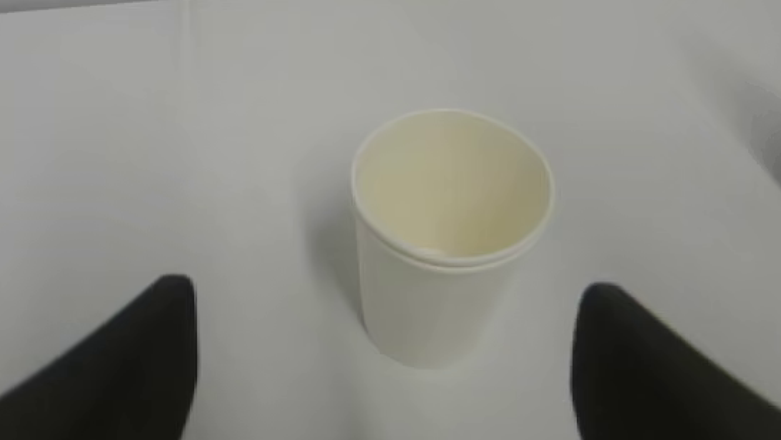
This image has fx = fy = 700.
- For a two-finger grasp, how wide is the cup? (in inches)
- 2.5 in
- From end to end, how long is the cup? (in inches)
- 3.9 in
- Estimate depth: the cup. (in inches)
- 11.4 in
